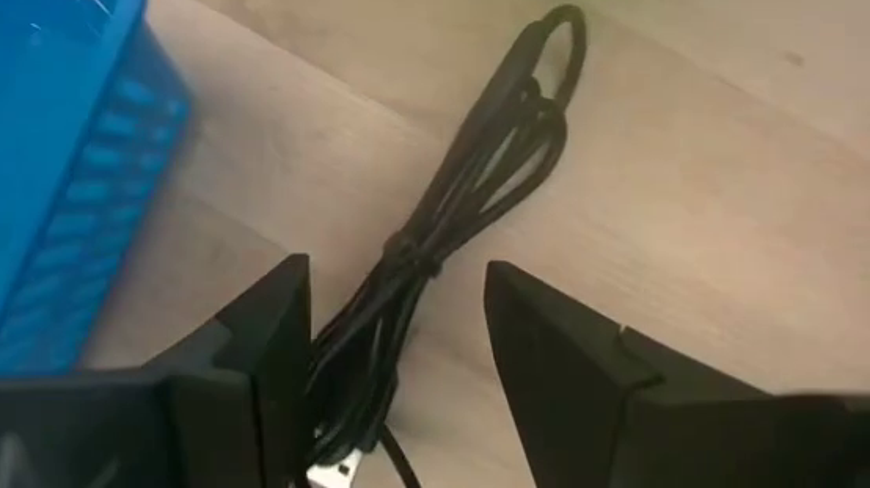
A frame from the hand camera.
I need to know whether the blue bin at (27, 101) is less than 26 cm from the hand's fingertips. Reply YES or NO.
YES
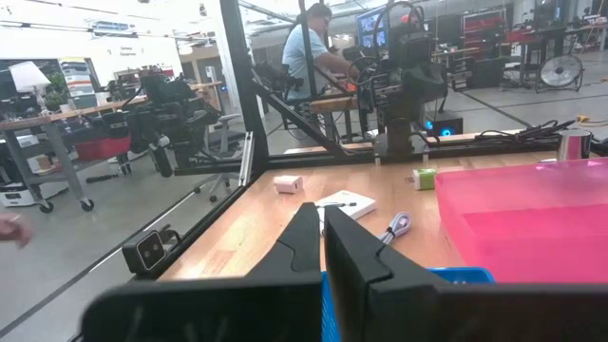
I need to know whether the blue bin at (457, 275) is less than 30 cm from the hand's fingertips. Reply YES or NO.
YES
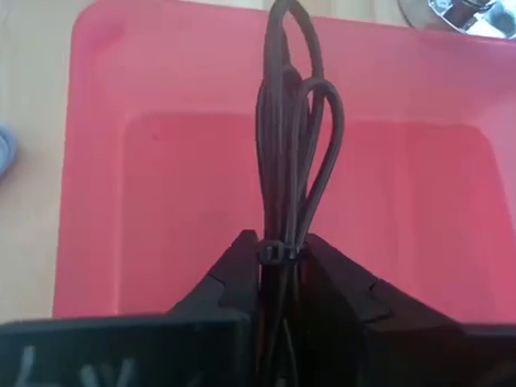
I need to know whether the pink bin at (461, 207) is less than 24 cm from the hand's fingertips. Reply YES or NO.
YES
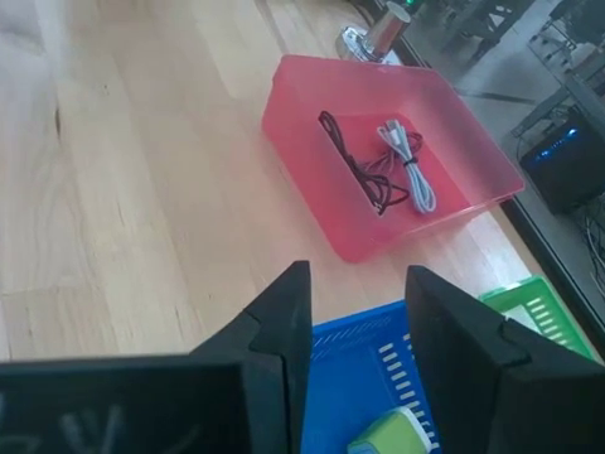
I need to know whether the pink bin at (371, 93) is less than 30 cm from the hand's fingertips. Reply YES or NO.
NO
